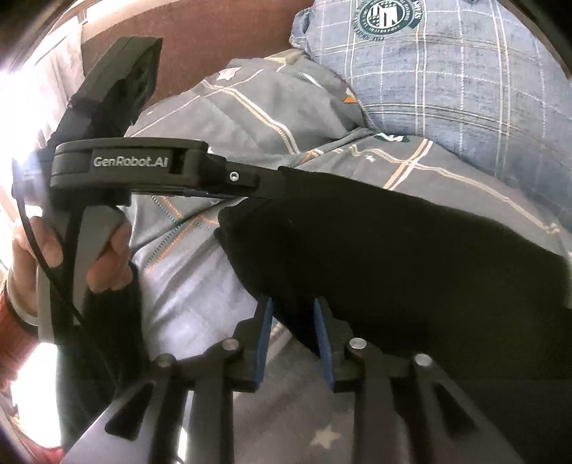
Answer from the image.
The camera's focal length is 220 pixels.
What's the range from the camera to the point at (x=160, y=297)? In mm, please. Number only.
196
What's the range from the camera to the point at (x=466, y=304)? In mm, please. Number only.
94
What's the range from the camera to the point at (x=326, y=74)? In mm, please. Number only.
339
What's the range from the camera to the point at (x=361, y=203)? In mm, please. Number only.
167
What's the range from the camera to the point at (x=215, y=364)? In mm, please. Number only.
67
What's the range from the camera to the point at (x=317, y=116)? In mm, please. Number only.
336
